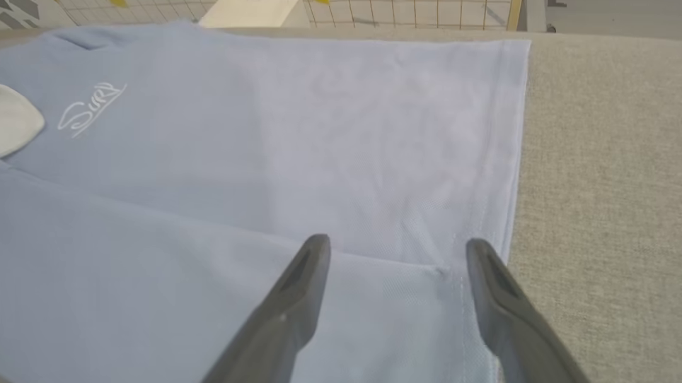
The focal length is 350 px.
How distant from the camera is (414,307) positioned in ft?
0.50

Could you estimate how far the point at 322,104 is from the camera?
0.826 feet

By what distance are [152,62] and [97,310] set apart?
0.713ft

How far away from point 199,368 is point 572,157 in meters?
0.22

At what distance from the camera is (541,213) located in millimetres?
166

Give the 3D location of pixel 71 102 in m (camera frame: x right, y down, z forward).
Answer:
(-0.217, -0.072, 0.309)

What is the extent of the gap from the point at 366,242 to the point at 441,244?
38 mm

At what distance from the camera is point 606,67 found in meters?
0.23

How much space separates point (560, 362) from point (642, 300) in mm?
111

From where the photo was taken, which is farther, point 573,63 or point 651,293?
point 573,63

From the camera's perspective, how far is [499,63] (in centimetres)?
23.7

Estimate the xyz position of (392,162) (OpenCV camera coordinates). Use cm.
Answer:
(3.1, -1.7, 20.6)

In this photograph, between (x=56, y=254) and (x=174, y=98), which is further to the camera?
(x=174, y=98)

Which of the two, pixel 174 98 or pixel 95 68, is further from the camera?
pixel 95 68

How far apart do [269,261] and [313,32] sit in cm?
23.9

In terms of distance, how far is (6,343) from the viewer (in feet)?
0.64

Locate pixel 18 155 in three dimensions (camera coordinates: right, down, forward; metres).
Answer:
(-0.245, -0.027, 0.289)

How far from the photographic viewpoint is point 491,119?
0.21m

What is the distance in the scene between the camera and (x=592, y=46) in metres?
0.24

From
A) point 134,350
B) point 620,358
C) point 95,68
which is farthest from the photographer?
point 95,68

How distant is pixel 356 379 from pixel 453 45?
0.23 m

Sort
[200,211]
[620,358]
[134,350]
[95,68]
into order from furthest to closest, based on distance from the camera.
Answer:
[95,68], [200,211], [134,350], [620,358]

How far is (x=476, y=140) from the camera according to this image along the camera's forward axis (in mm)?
203
